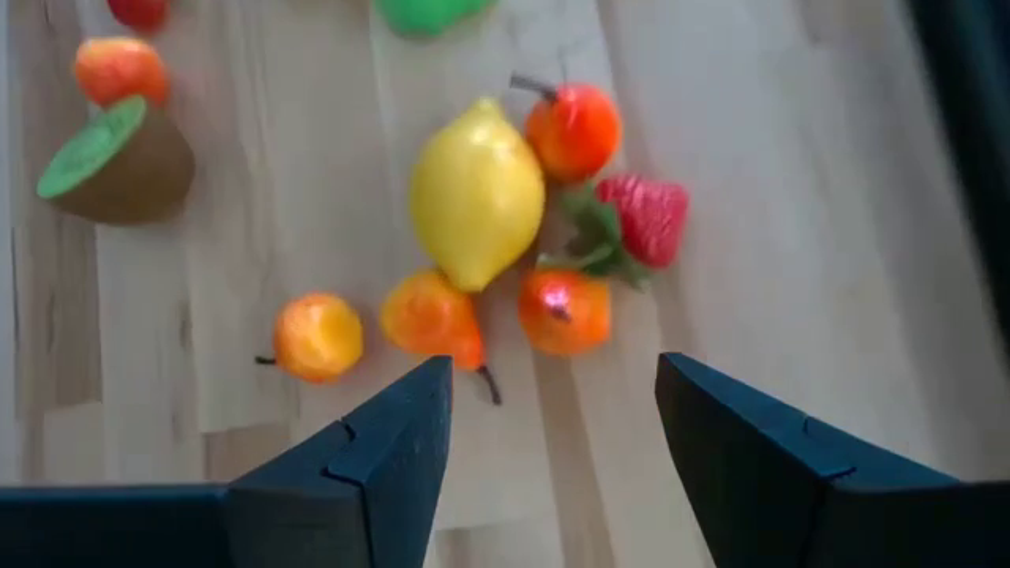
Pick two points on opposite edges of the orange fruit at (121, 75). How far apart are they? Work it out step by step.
Real span ≈ 2.3 cm
Edge pixels: (121, 38), (121, 98)
Span in the image = 98 − 38 = 60 px
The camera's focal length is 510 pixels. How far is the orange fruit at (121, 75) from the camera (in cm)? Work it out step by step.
Distance = focal length × real span ÷ span in the image = 510 × 2.3 ÷ 60 = 19.6 cm
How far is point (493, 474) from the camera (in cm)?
17.4
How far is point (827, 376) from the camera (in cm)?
15.8
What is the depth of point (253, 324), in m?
0.197
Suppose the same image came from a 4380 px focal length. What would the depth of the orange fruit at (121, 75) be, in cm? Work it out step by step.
Distance = focal length × real span ÷ span in the image = 4380 × 2.3 ÷ 60 = 167.9 cm
